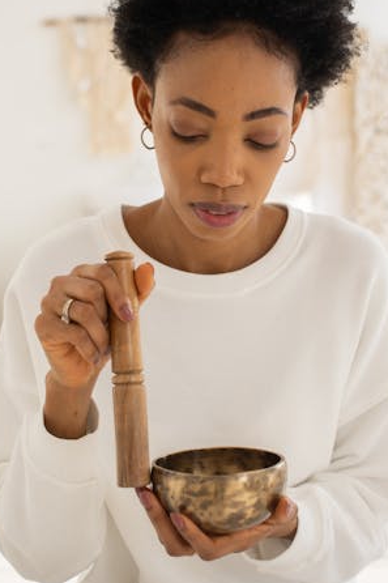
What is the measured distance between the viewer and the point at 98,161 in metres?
5.46

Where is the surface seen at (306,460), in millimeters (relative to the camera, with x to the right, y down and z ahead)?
(156, 235, 1393)

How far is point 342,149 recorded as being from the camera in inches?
216

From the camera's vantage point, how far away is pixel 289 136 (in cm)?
131

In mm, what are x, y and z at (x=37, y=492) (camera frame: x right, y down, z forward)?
(-191, 244, 1227)

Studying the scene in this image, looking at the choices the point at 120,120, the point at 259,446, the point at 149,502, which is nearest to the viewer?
the point at 149,502

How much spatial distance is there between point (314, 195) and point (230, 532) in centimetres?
454

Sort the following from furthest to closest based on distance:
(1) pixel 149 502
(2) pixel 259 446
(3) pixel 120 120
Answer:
(3) pixel 120 120 → (2) pixel 259 446 → (1) pixel 149 502

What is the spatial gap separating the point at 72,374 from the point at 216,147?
0.34 meters

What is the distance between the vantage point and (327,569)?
1309mm

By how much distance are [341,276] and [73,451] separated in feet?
1.57

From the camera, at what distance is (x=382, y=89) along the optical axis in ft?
17.7

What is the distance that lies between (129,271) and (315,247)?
17.3 inches

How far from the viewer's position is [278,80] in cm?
127

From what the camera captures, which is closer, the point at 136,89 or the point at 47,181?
the point at 136,89

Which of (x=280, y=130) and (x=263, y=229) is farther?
(x=263, y=229)

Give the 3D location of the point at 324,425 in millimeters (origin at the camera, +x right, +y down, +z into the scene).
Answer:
(183, 187, 1401)

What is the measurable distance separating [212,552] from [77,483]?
0.23m

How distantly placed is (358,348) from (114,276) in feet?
1.61

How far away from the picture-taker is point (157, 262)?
4.71ft

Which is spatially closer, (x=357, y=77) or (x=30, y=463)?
(x=30, y=463)

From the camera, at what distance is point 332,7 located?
135 centimetres

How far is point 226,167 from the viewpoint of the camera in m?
1.24
